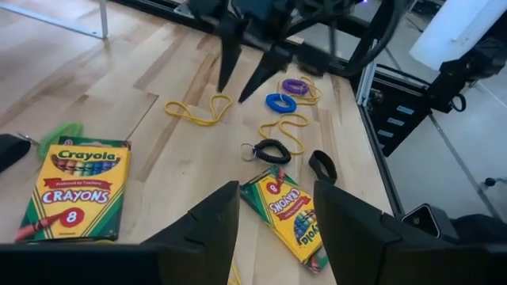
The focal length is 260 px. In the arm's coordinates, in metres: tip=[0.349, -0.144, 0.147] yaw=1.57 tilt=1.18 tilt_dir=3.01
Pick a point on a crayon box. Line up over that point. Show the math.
Crayon box: at (73, 214)
Spot straight below the gripper: below the picture
Error right in the picture: about -0.131 m
Error up in the picture: about 0.053 m
Picture right, in the arm's axes = (cos(yaw), sin(yaw)) = (cos(1.57), sin(1.57)) = (0.001, 1.000)
Picture up, in the arm's axes = (-sin(yaw), cos(yaw)) = (-1.000, 0.001)
Move = error right * picture right + error up * picture up = -0.131 * (0.001, 1.000) + 0.053 * (-1.000, 0.001) = (-0.053, -0.131) m
New position = tip + move = (0.349, -0.144) + (-0.053, -0.131) = (0.296, -0.275) m
Length of the move = sqrt((-0.053)^2 + (-0.131)^2) = 0.141 m
Lined up before moving (within 0.02 m)? 0.141 >= 0.02, so no
